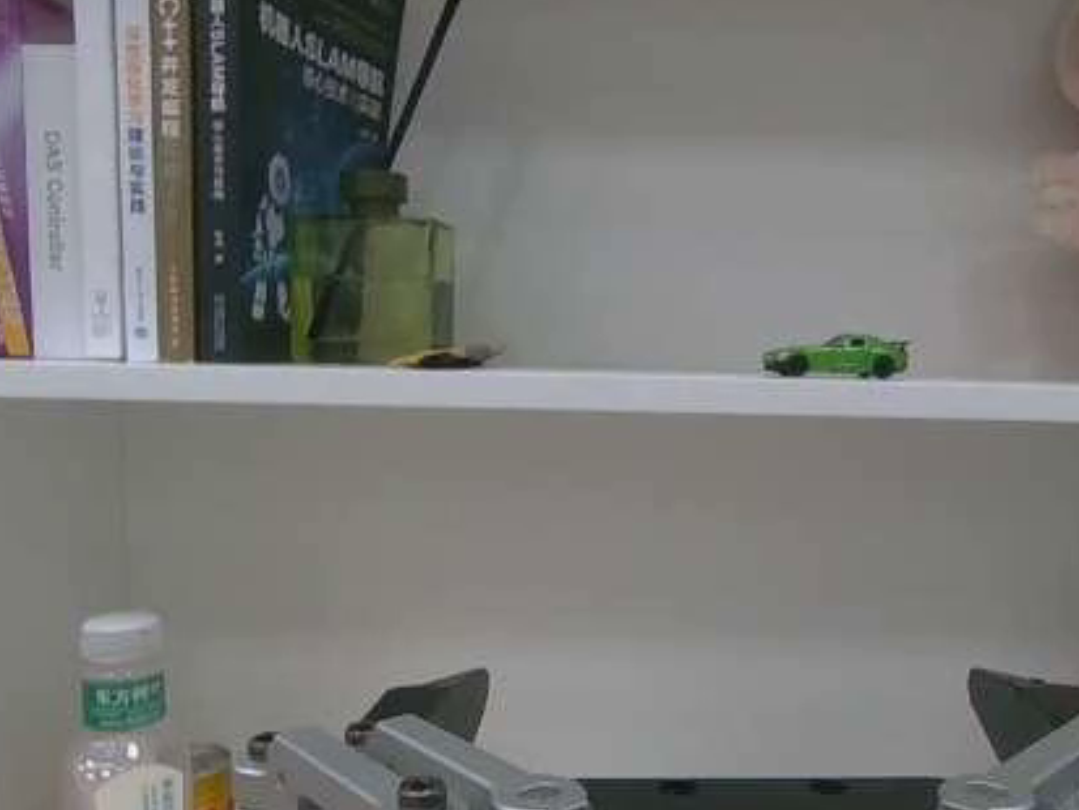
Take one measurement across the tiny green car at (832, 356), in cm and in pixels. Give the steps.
Actual span ≈ 8.2 cm
Endpoints: (764, 356), (907, 356)
Apparent span = 907 - 764 = 143 px
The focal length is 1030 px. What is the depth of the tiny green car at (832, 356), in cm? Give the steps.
Distance = focal length · actual span / apparent span = 1030 · 8.2 / 143 = 59.1 cm
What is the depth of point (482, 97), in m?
0.733
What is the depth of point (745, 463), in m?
0.763
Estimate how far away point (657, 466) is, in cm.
76.1
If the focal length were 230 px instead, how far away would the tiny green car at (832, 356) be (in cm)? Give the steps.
Distance = focal length · actual span / apparent span = 230 · 8.2 / 143 = 13.2 cm
